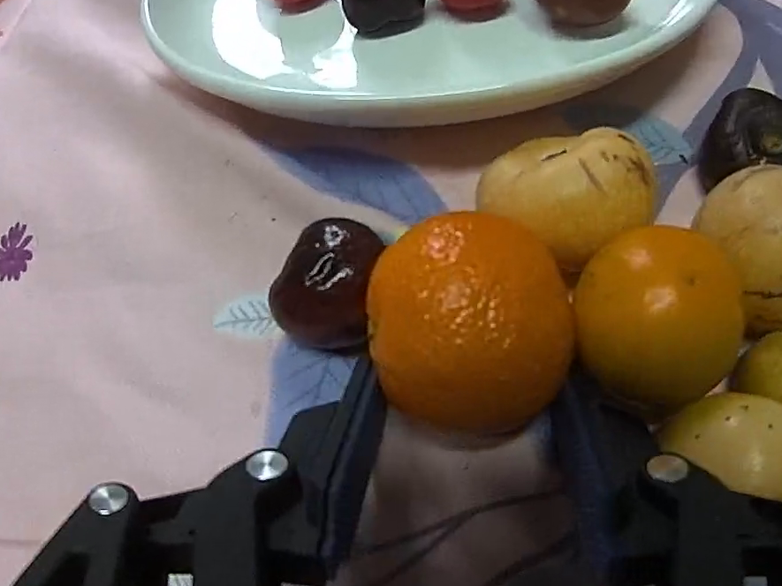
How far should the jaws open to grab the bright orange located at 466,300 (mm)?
That'd be about 38 millimeters.
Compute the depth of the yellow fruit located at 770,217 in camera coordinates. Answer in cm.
About 10.5 centimeters.
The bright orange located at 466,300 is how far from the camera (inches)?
The depth is 3.7 inches.
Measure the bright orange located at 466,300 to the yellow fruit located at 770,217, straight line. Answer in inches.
I get 2.7 inches.
